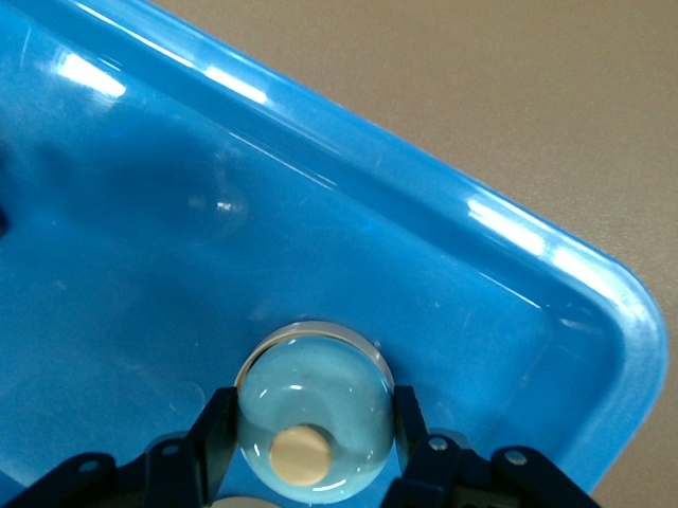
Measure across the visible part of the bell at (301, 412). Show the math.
True span ≈ 5.3 cm
Edge pixels: (237, 415), (393, 410)
Span in pixels = √((393 - 237)² + (415 - 410)²) = 156 px
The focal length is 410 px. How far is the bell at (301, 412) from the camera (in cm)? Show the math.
Distance from the camera = focal length × true span / span in pixels = 410 × 5.3 / 156 = 13.9 cm
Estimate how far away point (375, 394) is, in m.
0.137
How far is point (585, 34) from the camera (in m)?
0.145
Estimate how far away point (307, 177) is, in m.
0.158
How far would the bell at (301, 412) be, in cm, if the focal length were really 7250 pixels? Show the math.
Distance from the camera = focal length × true span / span in pixels = 7250 × 5.3 / 156 = 246.3 cm
